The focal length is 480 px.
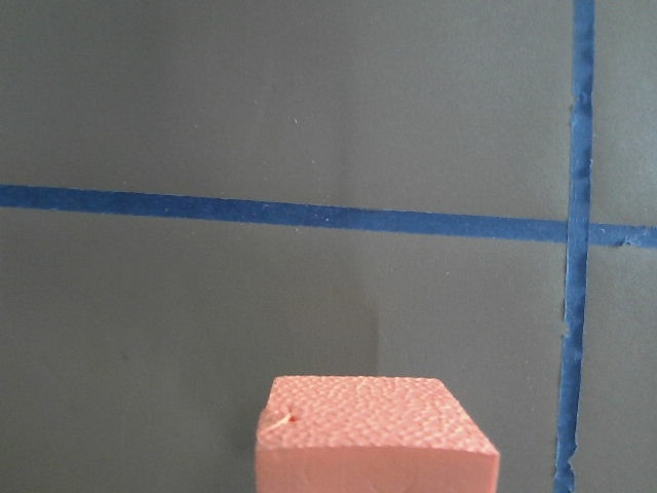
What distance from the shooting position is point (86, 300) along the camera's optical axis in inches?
8.13

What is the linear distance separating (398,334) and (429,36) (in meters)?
0.134

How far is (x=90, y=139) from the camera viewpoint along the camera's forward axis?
208mm

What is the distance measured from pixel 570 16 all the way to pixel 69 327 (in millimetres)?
262

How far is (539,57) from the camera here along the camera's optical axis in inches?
8.49

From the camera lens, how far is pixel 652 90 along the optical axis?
0.714 ft

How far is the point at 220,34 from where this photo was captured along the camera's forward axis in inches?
8.28

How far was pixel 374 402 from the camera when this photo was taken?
0.144 metres

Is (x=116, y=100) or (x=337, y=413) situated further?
(x=116, y=100)

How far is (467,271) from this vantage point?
0.213 meters

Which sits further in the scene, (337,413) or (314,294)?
(314,294)

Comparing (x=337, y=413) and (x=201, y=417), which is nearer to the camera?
(x=337, y=413)

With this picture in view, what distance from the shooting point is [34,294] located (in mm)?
206

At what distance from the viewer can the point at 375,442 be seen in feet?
0.394

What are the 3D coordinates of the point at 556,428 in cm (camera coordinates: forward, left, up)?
(21.4, -10.2, -8.1)

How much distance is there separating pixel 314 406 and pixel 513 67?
17.2 cm

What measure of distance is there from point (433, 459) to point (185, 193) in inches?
5.83

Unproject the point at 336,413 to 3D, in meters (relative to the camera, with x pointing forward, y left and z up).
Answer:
(0.136, -0.002, -0.047)

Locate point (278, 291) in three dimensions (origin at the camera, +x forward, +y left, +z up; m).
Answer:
(0.210, 0.022, -0.018)

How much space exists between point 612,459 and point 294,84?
0.221m

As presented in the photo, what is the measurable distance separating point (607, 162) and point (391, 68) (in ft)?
0.350
